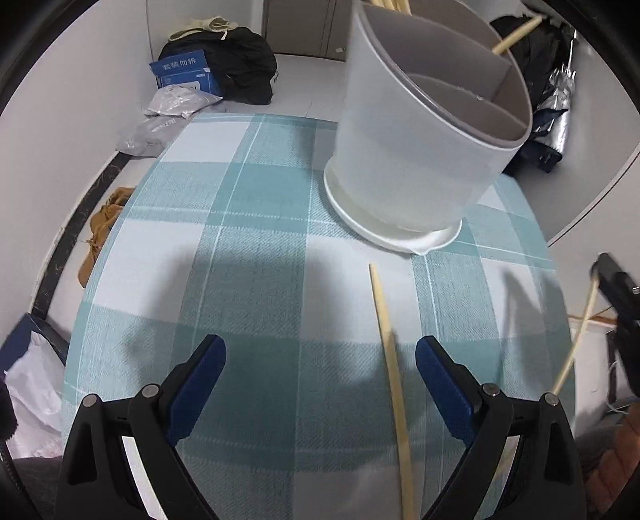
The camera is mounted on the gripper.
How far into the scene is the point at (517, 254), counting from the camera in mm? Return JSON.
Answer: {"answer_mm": 191}
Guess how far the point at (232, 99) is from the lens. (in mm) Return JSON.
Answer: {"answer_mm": 1006}
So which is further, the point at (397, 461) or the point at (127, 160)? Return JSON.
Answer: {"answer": "point at (127, 160)"}
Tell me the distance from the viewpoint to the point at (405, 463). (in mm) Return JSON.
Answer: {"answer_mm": 101}
